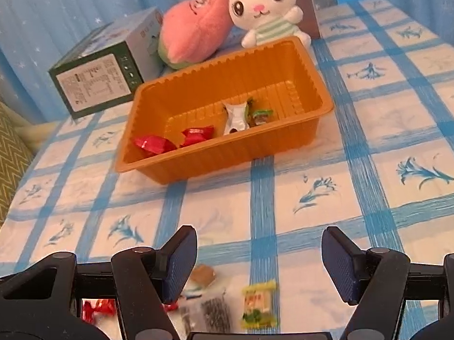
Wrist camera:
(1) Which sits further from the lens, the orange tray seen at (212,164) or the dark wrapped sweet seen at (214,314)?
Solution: The orange tray, by depth.
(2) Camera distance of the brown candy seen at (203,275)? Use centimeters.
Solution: Around 32.5 centimeters.
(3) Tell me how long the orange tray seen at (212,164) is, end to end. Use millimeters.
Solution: Best guess, 275 millimeters.
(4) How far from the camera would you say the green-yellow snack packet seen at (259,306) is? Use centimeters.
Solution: Its depth is about 28.4 centimeters.
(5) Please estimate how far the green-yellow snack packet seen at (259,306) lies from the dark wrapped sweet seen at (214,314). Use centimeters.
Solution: Roughly 3.8 centimeters.
